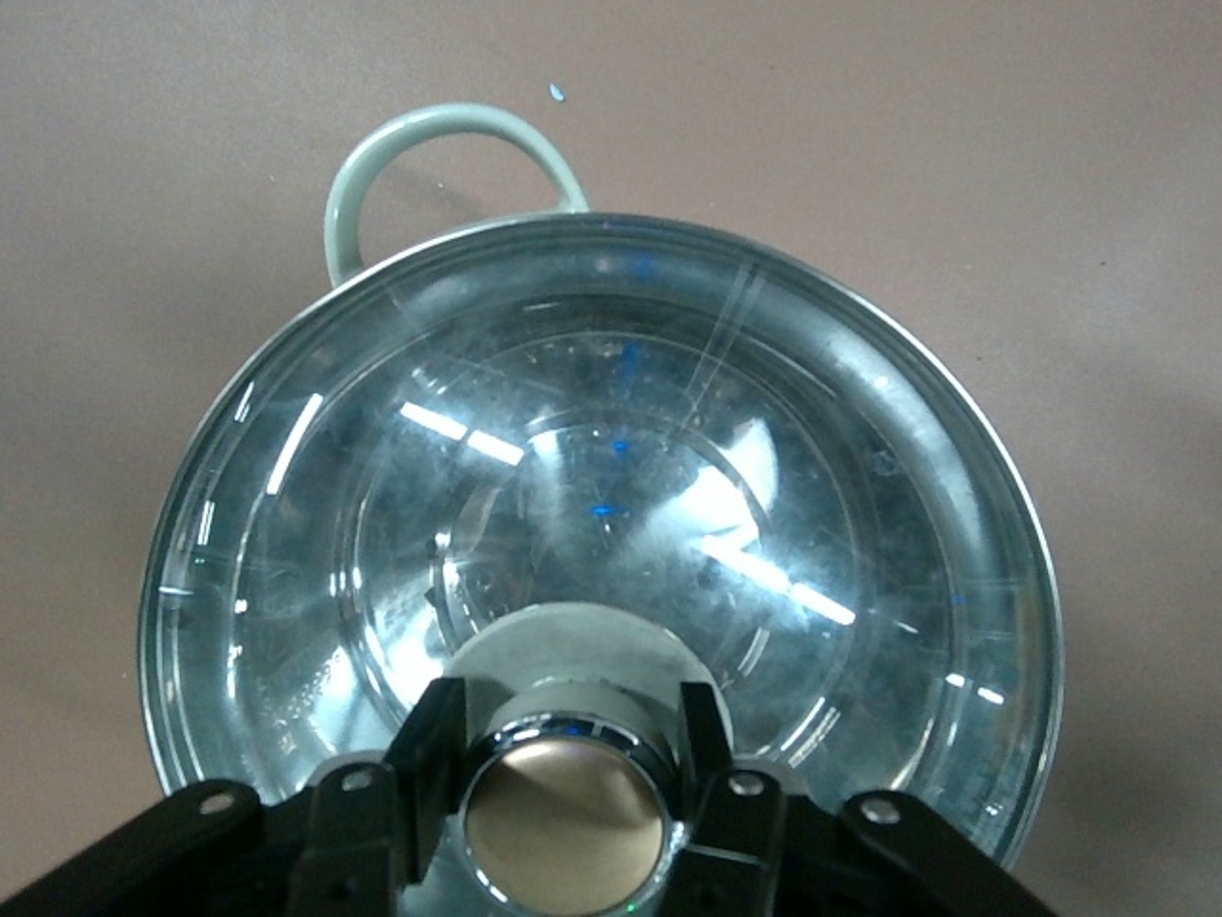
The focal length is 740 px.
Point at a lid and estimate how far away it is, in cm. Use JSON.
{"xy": [638, 415], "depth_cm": 27.7}
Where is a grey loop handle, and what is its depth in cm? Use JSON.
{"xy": [422, 125], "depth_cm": 18.5}
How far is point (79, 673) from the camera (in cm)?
34.3
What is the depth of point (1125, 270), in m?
0.30
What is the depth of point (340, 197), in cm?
18.8
